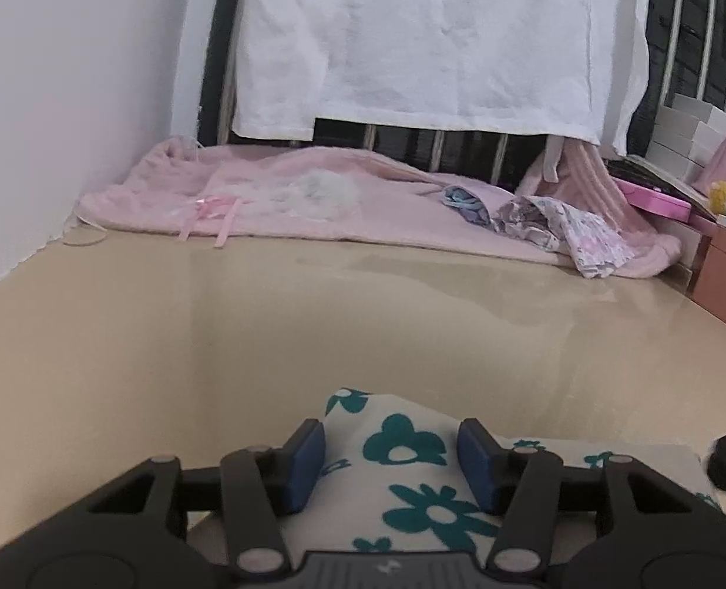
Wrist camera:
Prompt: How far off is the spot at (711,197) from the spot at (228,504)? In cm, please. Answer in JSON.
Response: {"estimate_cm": 78}

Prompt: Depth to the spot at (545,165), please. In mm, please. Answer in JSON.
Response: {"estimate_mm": 786}

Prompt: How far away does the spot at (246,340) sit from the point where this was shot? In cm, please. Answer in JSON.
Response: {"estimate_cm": 28}

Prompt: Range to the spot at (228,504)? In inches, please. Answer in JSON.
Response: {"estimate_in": 3}

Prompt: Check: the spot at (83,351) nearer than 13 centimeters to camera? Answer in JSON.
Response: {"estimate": false}

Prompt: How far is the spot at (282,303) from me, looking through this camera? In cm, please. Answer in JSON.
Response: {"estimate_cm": 34}

